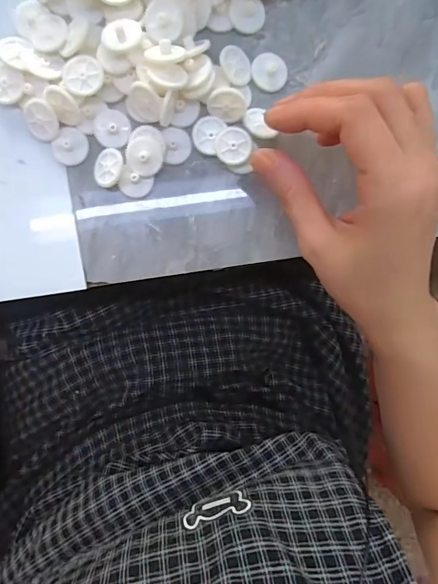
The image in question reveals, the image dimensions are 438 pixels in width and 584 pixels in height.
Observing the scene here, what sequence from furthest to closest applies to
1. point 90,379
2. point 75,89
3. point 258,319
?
point 258,319
point 90,379
point 75,89

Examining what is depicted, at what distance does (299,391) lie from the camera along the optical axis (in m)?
0.394

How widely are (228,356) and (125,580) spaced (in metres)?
0.189

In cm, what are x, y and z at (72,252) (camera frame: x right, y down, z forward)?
(-9.0, -2.4, 24.8)

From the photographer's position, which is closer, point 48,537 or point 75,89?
point 75,89

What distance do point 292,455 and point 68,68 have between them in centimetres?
28.4

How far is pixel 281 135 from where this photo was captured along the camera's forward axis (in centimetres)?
24.5

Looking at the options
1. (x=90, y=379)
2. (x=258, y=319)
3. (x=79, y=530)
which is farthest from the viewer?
(x=258, y=319)

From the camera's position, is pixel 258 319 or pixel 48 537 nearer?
pixel 48 537

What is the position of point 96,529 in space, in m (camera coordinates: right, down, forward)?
(-0.088, 0.169, 0.288)

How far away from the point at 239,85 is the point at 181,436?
259 mm

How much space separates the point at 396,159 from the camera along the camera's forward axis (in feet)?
0.577

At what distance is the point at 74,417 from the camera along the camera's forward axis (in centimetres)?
36.0

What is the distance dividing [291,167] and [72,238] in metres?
0.136

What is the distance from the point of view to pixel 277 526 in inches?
8.58

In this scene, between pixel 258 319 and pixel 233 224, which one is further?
pixel 258 319

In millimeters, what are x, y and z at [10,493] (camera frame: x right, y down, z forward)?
(-198, 192, 384)

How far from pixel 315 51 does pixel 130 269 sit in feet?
0.574

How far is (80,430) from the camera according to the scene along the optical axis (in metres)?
0.362

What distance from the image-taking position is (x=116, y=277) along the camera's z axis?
25.0 cm

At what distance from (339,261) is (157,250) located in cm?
10.9

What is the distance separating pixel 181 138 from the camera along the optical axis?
0.240 metres

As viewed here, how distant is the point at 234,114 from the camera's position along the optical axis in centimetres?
23.8
